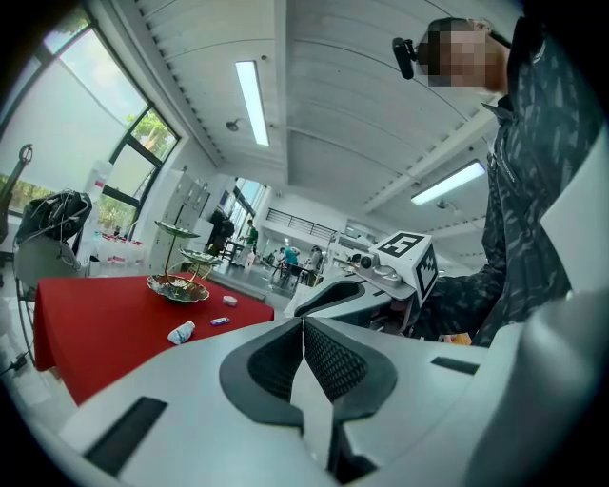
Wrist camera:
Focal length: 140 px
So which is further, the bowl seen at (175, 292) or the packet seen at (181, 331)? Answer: the bowl
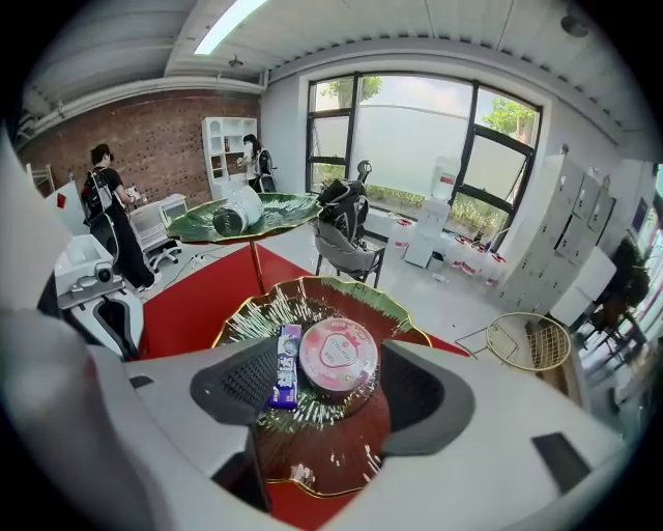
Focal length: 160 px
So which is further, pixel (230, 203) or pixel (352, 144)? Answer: pixel (352, 144)
